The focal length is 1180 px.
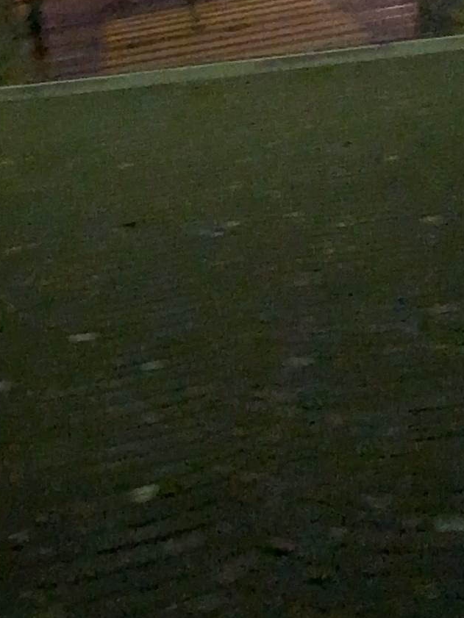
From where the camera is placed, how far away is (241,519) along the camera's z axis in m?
3.33

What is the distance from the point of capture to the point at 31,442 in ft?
12.7

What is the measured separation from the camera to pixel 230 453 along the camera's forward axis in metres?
3.70

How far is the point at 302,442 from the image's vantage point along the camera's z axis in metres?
3.74

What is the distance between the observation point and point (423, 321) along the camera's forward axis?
15.1 ft

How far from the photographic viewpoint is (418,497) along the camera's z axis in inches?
134

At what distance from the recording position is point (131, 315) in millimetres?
4893

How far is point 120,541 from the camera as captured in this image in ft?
10.7
